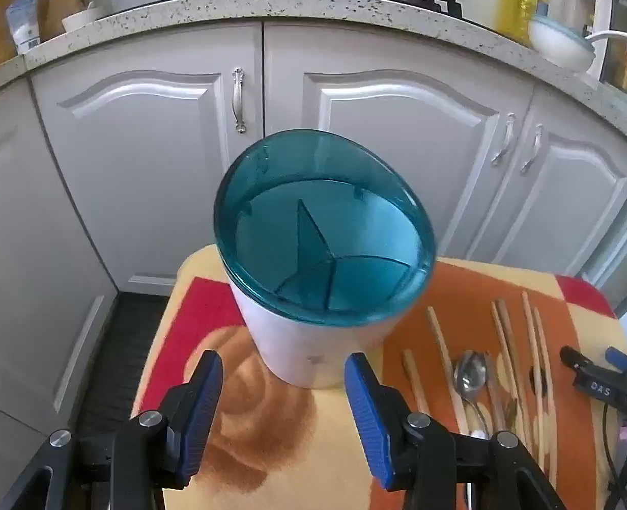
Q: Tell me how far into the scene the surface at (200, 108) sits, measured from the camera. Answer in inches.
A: around 17.1 inches
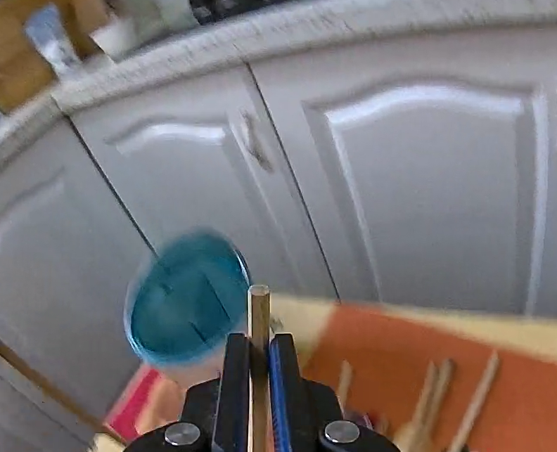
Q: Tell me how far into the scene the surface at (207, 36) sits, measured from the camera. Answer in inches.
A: around 21.4 inches
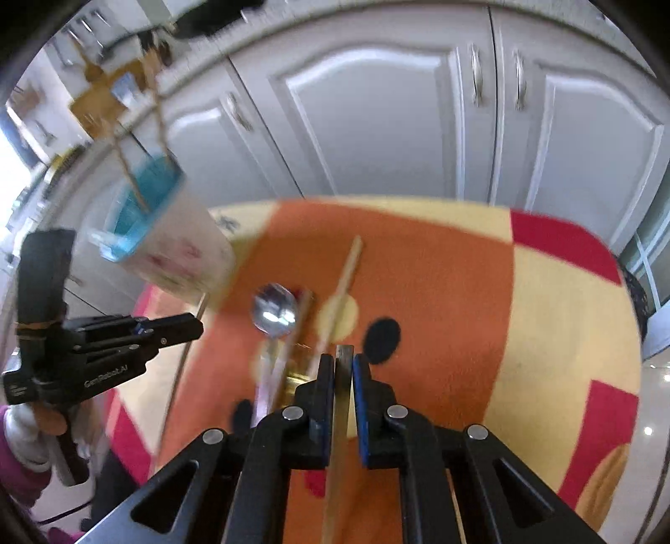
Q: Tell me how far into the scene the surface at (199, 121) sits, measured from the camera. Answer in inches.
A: around 17.1 inches
